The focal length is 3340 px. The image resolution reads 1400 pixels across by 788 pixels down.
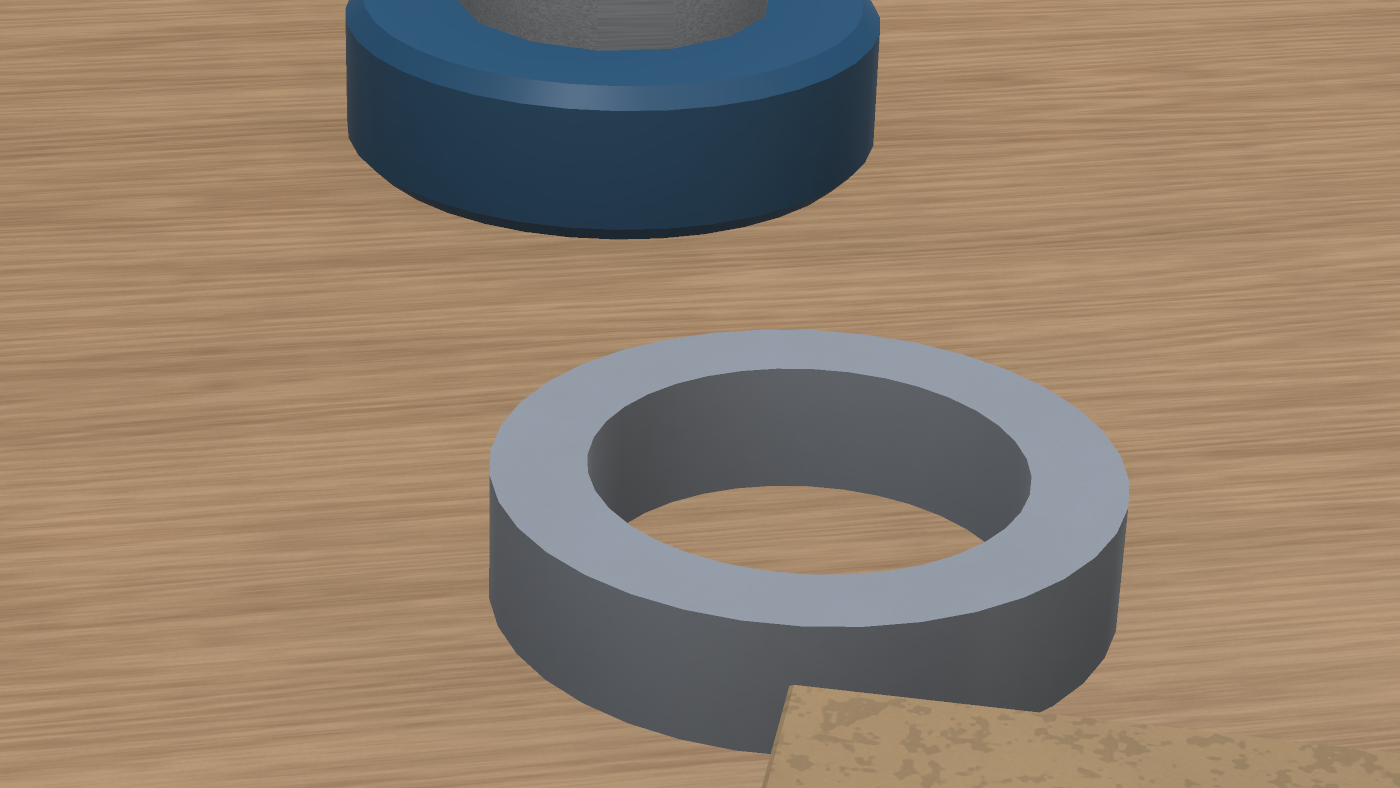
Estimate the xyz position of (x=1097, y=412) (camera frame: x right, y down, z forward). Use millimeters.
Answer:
(77, 4, 648)

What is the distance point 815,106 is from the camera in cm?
71.8

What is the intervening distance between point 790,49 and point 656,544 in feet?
0.673

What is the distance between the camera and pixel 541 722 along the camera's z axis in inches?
21.26

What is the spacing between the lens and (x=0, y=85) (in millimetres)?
784

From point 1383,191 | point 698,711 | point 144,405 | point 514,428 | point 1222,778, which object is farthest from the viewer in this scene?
point 1383,191

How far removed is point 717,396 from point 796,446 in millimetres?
19

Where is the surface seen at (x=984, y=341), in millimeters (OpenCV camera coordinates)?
(57, -11, 675)

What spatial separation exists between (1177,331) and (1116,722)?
8.14 inches

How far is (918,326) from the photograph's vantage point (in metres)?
0.680

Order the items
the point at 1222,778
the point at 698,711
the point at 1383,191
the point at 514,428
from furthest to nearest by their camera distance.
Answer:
the point at 1383,191 > the point at 514,428 > the point at 698,711 > the point at 1222,778

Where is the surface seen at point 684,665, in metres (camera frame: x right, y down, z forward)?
(-0.002, 0.043, 0.530)

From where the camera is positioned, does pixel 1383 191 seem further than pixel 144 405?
Yes

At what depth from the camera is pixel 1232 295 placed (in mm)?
699

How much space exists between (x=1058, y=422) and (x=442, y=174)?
0.181 metres

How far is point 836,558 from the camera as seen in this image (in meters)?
0.592

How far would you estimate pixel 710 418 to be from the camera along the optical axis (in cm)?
60.6

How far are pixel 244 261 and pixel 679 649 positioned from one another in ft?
0.670

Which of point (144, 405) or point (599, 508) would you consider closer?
point (599, 508)

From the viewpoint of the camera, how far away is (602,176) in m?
0.704

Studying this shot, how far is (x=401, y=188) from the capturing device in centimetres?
73.0
